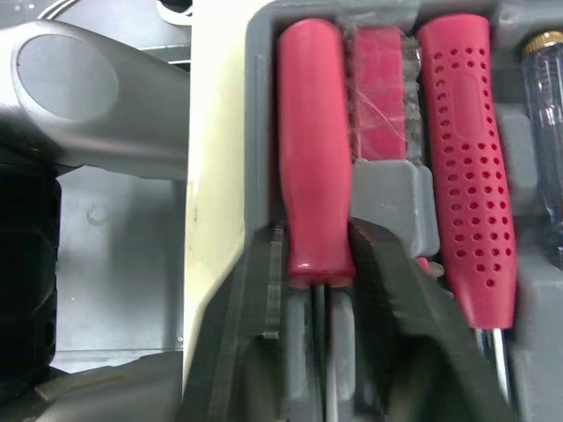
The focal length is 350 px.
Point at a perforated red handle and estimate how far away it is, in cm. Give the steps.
Pixel: (476, 226)
Edge pixels: (433, 176), (504, 168)
Size in the image = √((504 - 433)² + (176 - 168)²) = 71 px
Actual size ≈ 2.1 cm
Distance = focal length · actual size / size in the image = 350 · 2.1 / 71 = 10.4 cm
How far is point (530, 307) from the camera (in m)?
0.102
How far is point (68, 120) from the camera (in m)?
0.212
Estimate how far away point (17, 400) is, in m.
0.202
